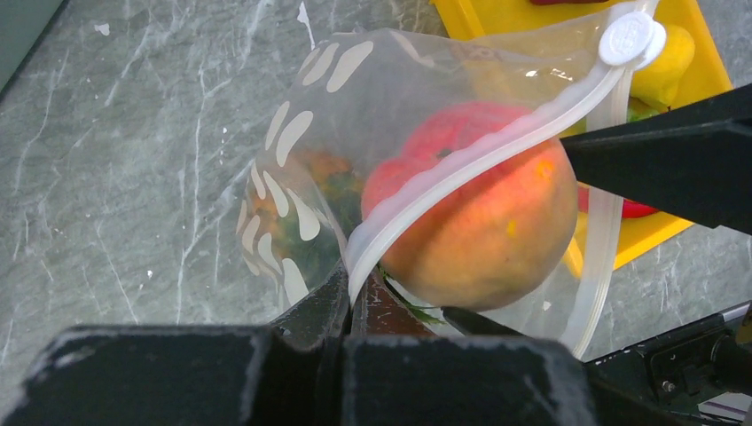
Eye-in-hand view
Query: Which direction, left or right, aligns the end effector with the yellow tray at (x=638, y=240)?
Result: right
Query: Straight-line distance, gripper fingertips to the bag at (x=411, y=177) in inches?
Result: 1.8 inches
Query: Do you need to move left to be aligned with the yellow fruit at (x=656, y=79)?
Result: no
Query: Is the yellow tray at (x=638, y=240) beyond where the jaws end up after a 2.6 inches advance along their pointing direction?
Result: yes
